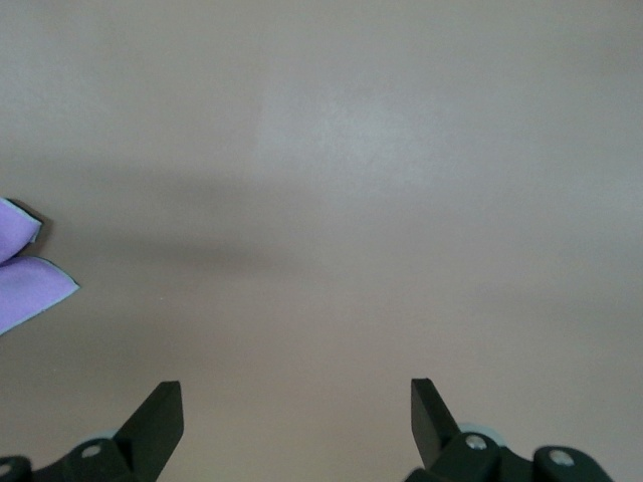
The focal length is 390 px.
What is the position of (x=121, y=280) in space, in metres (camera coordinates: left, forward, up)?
(0.274, 0.521, -0.051)

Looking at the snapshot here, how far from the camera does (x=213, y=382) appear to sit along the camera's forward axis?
1.847 feet

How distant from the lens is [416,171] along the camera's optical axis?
0.521 meters

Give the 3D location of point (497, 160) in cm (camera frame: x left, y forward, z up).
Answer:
(-23.6, 52.6, 11.2)

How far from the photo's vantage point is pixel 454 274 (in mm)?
557

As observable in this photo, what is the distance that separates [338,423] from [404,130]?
44.1 centimetres

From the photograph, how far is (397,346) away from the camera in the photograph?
0.574 meters

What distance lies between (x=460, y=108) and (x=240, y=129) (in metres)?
0.287

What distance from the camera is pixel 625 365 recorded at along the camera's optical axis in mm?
612

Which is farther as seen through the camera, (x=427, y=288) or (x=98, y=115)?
(x=427, y=288)

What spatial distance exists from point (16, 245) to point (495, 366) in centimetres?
68.5

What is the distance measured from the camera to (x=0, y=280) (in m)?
0.487

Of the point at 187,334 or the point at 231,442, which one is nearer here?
the point at 187,334

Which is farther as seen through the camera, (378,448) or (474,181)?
(378,448)

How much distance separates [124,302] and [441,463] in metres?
0.528

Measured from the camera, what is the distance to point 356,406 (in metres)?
0.590

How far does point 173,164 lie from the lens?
1.623ft

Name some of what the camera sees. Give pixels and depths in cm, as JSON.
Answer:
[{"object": "table", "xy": [297, 401], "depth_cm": 58.0}]
